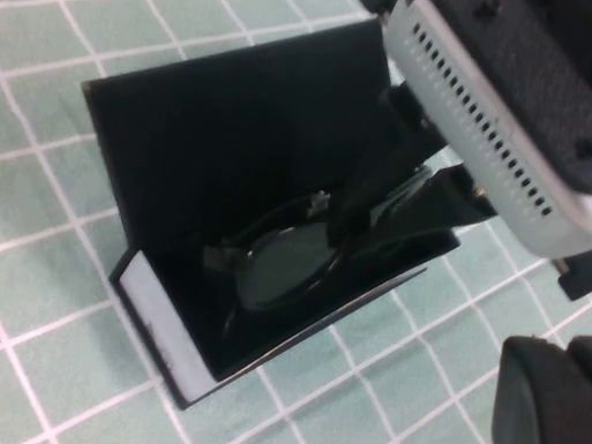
How much is the distance from the point at (449, 99) to the point at (162, 68)?
A) 13.9 cm
B) 23.8 cm
A
What distance is there between the point at (449, 29) and the point at (280, 424)?
A) 83.4 cm
B) 40.7 cm
C) 19.9 cm
C
Depth reading at the point at (280, 424)?
A) 14.5 cm
B) 31.7 cm
B
I'd like the distance from the camera to the point at (162, 68).
A) 16.1 cm
B) 28.8 cm
B
Compared with the point at (449, 29), is the point at (13, 103) farther from the camera?
A) No
B) Yes
B
For this image, determine the depth of the point at (449, 99).
A) 19.2 cm
B) 32.6 cm
A
